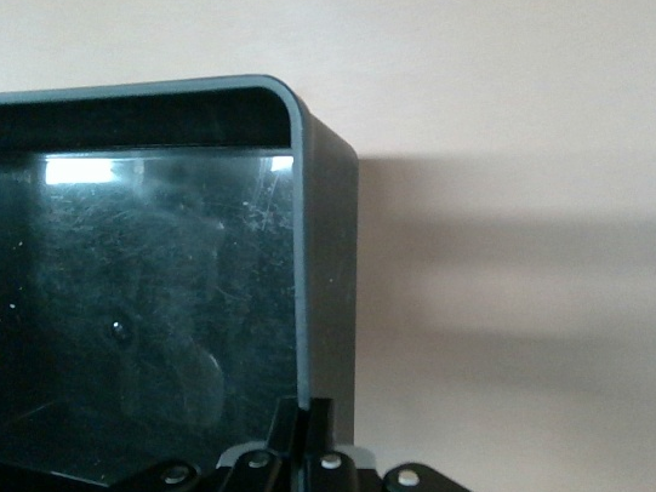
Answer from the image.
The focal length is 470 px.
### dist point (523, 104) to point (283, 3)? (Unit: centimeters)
Estimated: 16 centimeters.

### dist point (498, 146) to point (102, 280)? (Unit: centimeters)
Estimated: 25 centimeters.

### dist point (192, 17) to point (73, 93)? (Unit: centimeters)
Estimated: 18 centimeters.

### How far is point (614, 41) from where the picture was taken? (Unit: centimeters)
26 centimeters.

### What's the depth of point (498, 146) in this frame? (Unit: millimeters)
I'd say 280 millimeters.

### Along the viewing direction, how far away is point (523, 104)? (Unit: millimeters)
Looks like 273 millimeters.

